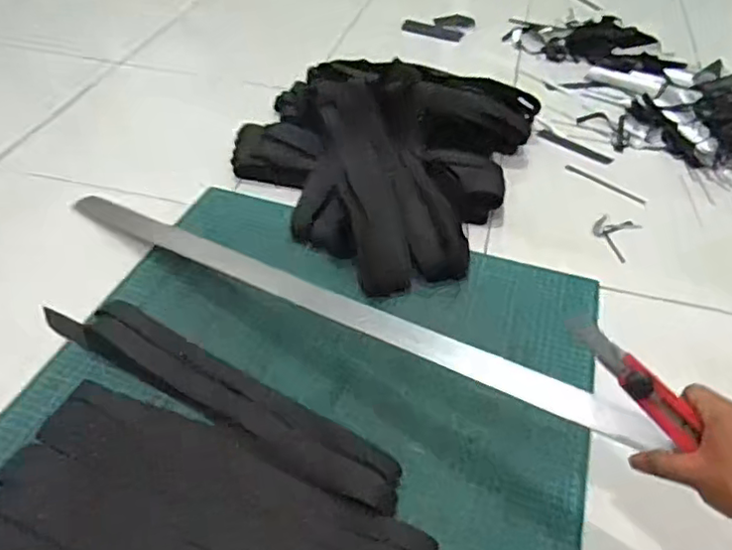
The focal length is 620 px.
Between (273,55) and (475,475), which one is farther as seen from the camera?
(273,55)

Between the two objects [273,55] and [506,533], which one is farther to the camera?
[273,55]

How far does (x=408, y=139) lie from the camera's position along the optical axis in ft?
3.111

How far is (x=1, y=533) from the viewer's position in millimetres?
552

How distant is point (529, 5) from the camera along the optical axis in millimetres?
1560

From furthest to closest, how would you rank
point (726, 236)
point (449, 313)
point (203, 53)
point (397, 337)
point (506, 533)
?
point (203, 53) → point (726, 236) → point (449, 313) → point (397, 337) → point (506, 533)

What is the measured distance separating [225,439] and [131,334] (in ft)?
0.627

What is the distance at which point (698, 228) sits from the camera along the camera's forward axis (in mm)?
952

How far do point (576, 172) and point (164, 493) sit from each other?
0.795m

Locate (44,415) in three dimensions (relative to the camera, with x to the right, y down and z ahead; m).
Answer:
(-0.342, 0.149, 0.660)

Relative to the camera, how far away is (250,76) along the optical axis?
4.199ft

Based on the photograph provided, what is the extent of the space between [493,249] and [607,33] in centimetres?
74.9

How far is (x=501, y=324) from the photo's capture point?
80.0cm

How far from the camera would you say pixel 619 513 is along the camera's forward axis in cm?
61.5

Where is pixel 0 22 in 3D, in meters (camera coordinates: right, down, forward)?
(-0.885, -0.611, 1.506)

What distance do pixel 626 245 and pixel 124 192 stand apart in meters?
0.758

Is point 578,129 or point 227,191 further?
point 578,129

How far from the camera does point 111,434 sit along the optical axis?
2.092 feet

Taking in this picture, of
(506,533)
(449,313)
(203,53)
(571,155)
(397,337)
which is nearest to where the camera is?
(506,533)

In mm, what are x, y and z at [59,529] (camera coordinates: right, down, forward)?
(-273, 227, 554)

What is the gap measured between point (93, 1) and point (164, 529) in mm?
1453

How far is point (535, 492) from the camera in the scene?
0.615 m

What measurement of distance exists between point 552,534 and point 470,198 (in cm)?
49.3
